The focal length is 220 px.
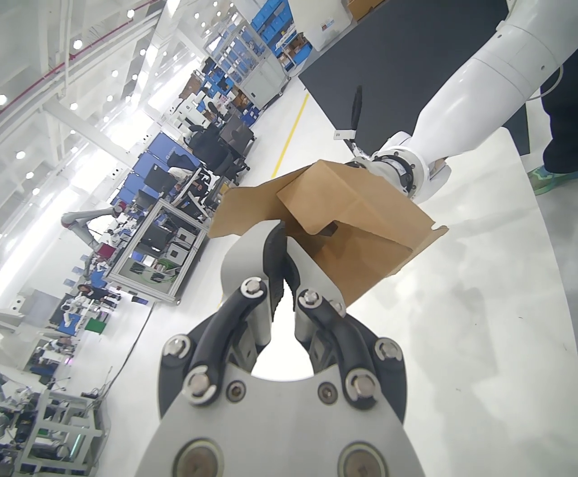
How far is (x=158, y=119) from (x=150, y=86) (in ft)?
3.38

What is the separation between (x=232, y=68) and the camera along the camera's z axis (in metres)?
5.23

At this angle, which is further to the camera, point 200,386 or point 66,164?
point 66,164

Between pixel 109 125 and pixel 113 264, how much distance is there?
5.63 m

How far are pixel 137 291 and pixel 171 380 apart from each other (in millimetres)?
3185

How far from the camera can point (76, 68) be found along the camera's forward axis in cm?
473.1

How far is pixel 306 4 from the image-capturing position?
78.8 centimetres

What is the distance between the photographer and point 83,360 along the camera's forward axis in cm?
524.1

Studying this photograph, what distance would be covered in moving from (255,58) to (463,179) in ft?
20.52

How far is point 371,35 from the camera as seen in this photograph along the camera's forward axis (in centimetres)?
74.1

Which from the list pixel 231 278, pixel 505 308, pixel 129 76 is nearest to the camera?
pixel 231 278

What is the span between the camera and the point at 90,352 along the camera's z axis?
5.16 m

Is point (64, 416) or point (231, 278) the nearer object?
point (231, 278)

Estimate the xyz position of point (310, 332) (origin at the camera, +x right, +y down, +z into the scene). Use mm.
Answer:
(12, 37, 86)

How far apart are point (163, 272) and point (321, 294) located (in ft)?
10.82

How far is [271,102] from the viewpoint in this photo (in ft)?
18.28

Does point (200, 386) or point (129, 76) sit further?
point (129, 76)

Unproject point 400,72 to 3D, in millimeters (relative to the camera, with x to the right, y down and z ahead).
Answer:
(468, -660, 805)

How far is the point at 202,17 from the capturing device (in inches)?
212.22

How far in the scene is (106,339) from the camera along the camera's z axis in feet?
15.31

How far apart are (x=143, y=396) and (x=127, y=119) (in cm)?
713.7

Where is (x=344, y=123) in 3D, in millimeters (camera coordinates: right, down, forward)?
(314, -583, 1057)

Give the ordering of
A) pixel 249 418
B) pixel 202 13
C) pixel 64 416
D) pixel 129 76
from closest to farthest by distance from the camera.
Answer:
1. pixel 249 418
2. pixel 64 416
3. pixel 202 13
4. pixel 129 76
